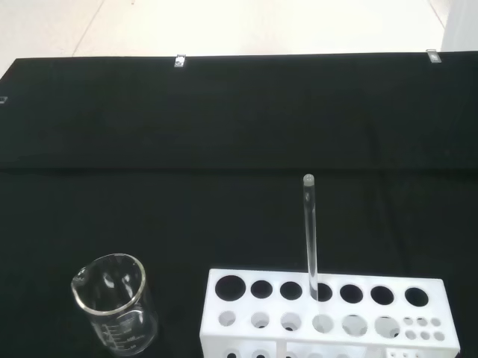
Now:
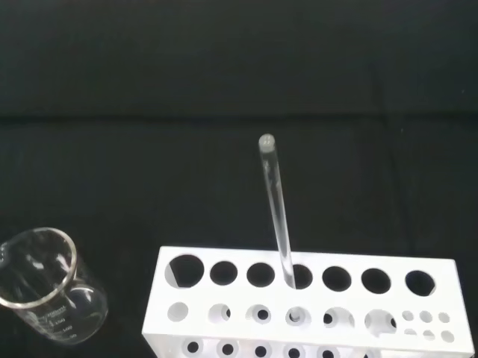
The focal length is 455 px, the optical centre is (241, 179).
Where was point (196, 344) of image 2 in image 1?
[234, 354]
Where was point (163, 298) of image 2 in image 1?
[215, 308]
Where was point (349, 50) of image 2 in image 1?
[349, 115]
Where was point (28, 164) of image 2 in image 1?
[84, 207]
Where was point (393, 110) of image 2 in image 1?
[388, 165]
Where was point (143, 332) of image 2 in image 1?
[200, 334]
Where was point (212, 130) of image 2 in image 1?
[238, 180]
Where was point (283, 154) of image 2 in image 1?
[298, 200]
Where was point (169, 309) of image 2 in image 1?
[220, 316]
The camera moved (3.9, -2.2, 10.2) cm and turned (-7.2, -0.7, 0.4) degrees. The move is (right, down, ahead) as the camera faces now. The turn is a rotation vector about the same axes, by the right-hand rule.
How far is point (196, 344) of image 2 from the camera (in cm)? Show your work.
Match in image 1: (234, 354)
Lens distortion: small
With the camera's turn undone = (234, 354) rotated by (7.2, 0.7, -0.4) degrees = (241, 291)
Shift in y = 291 - 344 = -53 px
Pixels from centre = 291 - 179 = 112 px
Depth = (focal length * move down - pixels from centre * move ahead) / shift = (455 * (-2.2) - 112 * 10.2) / (-53) = (-1001 - 1142.4) / (-53) = -2143.4 / (-53) = 40.4 cm
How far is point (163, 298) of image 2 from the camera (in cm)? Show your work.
Match in image 1: (215, 308)
Lens distortion: small
With the camera's turn undone = (215, 308) rotated by (7.2, 0.7, -0.4) degrees = (222, 248)
Shift in x = 222 - 163 = 59 px
Pixels from centre = 222 - 241 = -19 px
Depth = (focal length * move right - pixels from centre * move ahead) / shift = (455 * 3.9 - (-19) * 10.2) / 59 = (1774.5 - (-193.8)) / 59 = 1968.3 / 59 = 33.4 cm
